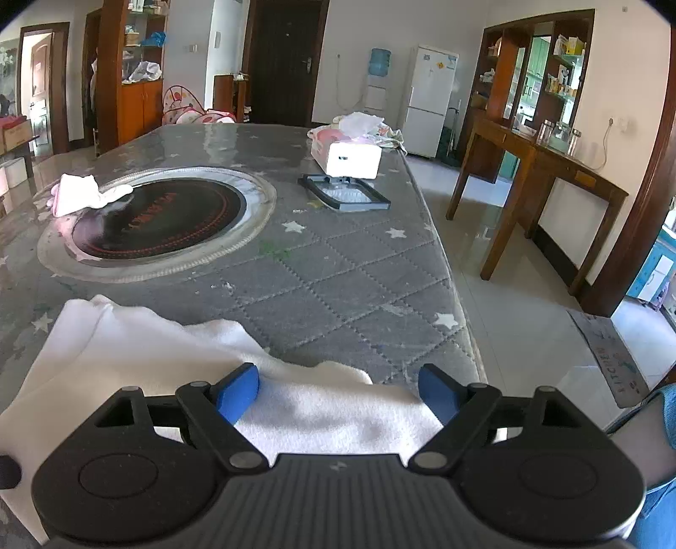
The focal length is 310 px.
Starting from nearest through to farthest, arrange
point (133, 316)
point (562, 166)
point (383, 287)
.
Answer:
1. point (133, 316)
2. point (383, 287)
3. point (562, 166)

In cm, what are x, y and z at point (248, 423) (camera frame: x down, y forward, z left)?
(6.0, 13.0, 4.1)

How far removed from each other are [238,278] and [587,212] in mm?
2207

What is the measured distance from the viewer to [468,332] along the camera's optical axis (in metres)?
0.240

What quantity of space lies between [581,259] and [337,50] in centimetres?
371.4

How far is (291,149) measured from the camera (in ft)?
1.915

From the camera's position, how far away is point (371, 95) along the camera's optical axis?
347.2 cm

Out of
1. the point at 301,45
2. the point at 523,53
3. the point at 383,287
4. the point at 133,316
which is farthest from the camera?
the point at 301,45

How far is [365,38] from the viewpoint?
304.5cm

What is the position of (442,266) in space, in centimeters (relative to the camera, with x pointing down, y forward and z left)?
(-2.6, 30.8, -10.7)

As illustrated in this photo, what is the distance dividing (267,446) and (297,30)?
4633mm

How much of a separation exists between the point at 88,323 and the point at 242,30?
181.46 inches

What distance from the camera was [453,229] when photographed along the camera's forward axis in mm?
2027

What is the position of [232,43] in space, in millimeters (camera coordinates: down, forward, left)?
(-3143, 2873, 1335)

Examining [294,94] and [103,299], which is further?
[294,94]

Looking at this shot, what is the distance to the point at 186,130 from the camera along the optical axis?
0.689 meters

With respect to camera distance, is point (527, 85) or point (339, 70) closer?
point (527, 85)

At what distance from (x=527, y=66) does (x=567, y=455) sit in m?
4.137

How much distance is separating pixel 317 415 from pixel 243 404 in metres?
0.038

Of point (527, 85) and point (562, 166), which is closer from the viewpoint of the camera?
point (562, 166)

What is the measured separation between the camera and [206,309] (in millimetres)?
215

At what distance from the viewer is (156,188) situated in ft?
1.259

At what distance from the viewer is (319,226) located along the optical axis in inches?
13.21
